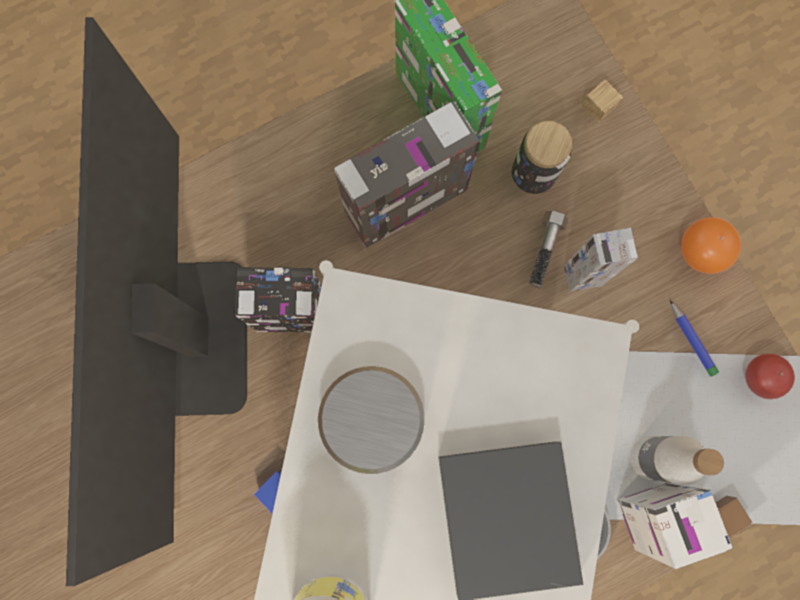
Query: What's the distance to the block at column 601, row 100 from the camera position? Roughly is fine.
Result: 49 inches.
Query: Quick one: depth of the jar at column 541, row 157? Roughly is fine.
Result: 45 inches.
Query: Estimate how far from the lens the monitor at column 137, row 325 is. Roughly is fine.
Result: 37 inches.
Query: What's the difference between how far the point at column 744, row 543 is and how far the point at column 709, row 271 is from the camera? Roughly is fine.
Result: 32 inches.
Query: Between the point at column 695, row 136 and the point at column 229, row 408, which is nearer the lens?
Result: The point at column 229, row 408.
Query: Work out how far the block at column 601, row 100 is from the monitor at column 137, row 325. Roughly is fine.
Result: 29 inches.
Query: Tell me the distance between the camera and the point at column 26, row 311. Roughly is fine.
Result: 48 inches.
